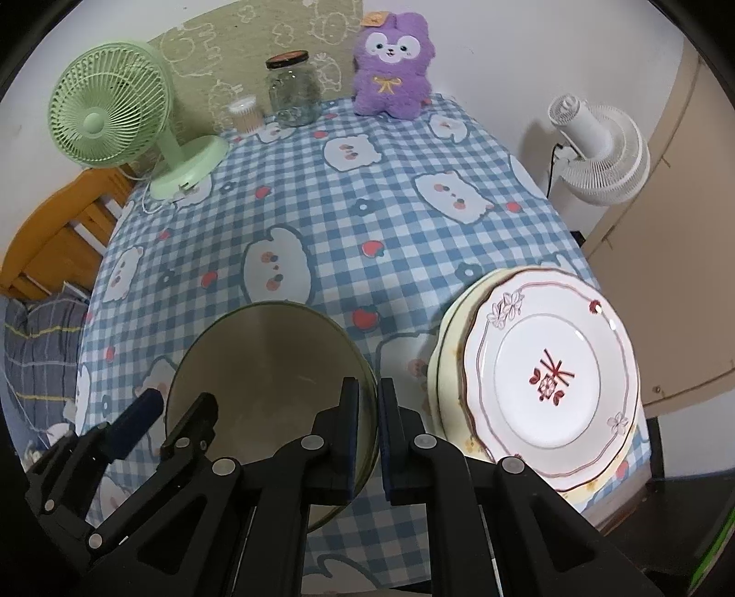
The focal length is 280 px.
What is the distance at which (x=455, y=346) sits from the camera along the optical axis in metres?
0.195

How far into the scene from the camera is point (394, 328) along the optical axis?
249 mm

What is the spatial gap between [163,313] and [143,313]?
4.0cm

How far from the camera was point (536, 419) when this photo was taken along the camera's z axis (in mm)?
182

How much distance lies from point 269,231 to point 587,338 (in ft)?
1.163

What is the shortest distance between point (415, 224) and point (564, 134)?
49.1cm

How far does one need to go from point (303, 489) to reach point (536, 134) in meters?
0.913

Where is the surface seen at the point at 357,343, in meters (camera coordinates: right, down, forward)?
(-0.007, 0.025, 0.246)

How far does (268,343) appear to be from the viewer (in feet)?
0.527

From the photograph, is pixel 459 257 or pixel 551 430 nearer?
pixel 551 430

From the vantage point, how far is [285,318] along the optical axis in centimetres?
15.4

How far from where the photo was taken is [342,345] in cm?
13.6

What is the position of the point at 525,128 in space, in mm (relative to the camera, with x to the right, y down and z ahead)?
(438, -512, 558)

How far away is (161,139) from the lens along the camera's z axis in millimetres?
314

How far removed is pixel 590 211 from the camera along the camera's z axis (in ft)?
2.974

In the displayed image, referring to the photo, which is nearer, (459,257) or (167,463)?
(167,463)

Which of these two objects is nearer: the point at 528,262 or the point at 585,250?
the point at 528,262
